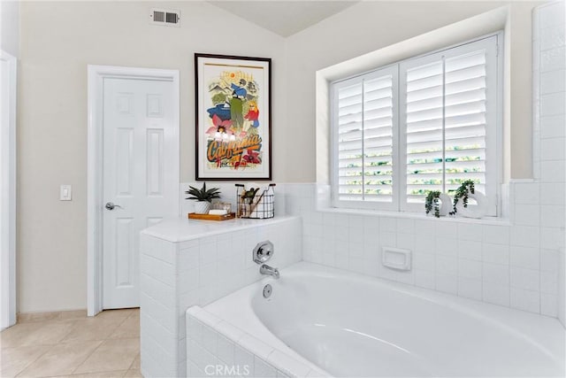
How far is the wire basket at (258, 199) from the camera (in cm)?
198.7
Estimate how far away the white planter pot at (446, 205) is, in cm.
161.0
